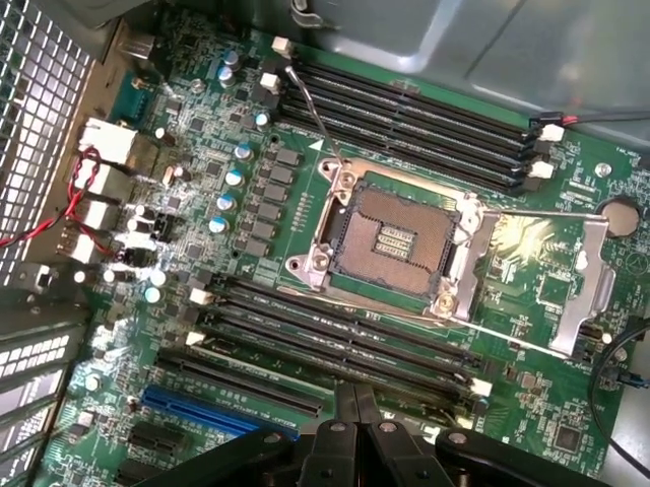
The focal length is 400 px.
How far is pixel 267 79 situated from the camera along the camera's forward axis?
20.3 cm

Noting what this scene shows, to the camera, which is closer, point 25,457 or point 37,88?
point 37,88

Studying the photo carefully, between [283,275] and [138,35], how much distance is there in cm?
14.2

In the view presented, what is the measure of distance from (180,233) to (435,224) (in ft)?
0.456

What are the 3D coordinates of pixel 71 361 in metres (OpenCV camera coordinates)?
(-0.134, 0.060, 0.211)

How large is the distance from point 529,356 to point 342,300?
0.348ft

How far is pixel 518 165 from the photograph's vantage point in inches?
8.36

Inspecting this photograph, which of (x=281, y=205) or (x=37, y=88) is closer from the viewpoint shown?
(x=37, y=88)

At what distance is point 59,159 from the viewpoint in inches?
7.18

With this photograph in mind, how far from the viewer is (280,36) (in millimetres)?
223

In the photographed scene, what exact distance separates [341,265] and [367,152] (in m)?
0.064

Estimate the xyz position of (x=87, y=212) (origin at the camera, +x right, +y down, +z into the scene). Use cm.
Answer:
(-12.0, -1.8, 20.2)

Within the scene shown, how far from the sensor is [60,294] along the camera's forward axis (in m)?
0.206

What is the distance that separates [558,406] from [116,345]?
24.1 cm

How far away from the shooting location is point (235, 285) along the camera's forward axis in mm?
210

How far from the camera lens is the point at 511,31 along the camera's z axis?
0.168m

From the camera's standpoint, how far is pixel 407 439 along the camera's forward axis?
0.099 meters

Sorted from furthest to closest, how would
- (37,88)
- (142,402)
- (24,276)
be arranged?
(142,402) → (24,276) → (37,88)

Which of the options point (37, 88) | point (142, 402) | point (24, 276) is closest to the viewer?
point (37, 88)

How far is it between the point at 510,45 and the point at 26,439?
29.6 centimetres

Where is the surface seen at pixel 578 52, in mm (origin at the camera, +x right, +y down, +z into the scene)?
(107, -83, 167)

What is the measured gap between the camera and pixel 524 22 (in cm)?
16.0

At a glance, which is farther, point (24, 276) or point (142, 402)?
point (142, 402)
